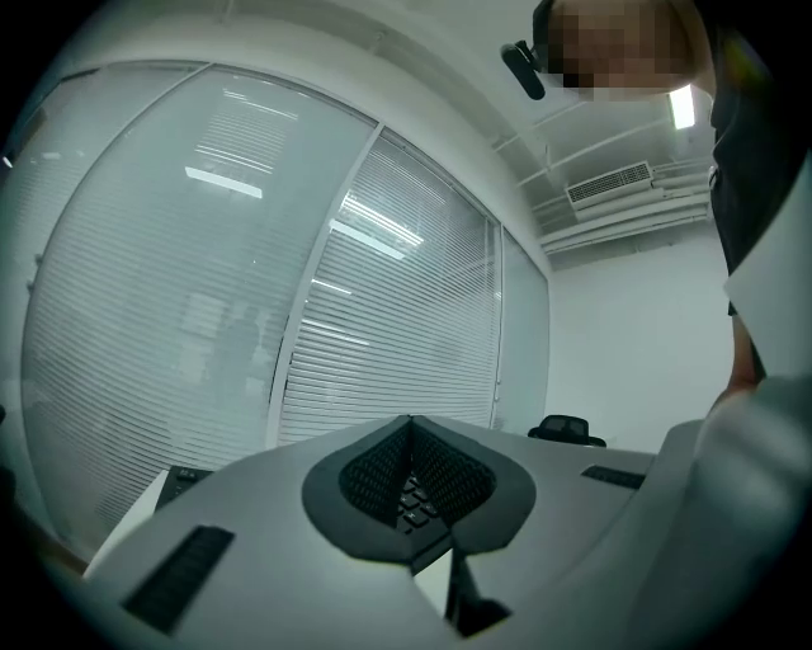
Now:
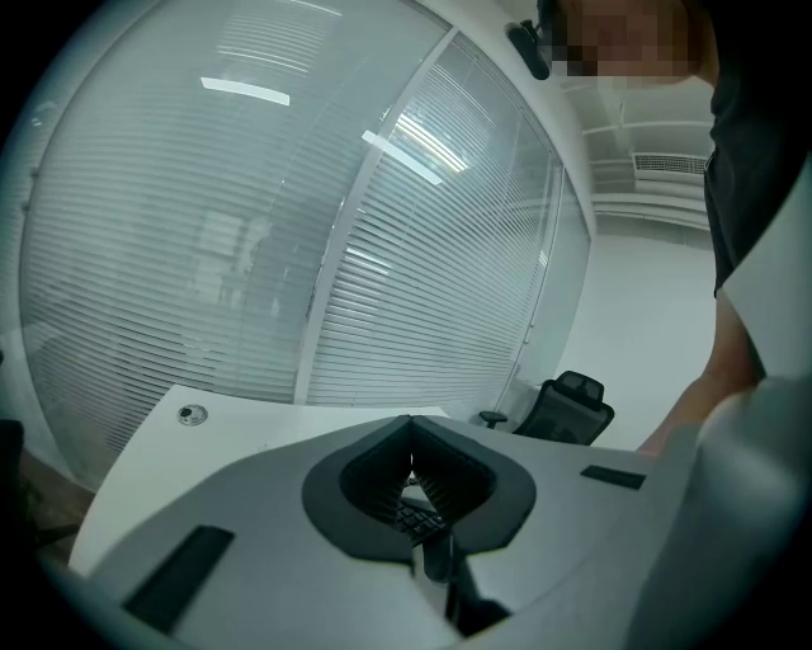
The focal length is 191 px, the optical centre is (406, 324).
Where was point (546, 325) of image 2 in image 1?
[516, 376]
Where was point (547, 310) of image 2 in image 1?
[513, 362]
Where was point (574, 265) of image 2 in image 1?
[533, 311]
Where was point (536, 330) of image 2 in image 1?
[505, 385]
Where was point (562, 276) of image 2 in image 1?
[522, 325]
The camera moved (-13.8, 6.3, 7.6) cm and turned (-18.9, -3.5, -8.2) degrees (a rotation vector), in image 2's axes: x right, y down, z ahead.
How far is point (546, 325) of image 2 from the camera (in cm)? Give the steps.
In image 1: (516, 376)
Lens distortion: too large to triangulate
Depth ≈ 107.5 cm
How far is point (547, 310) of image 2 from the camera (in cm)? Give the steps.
In image 1: (513, 362)
Lens distortion: too large to triangulate
Depth ≈ 103.3 cm
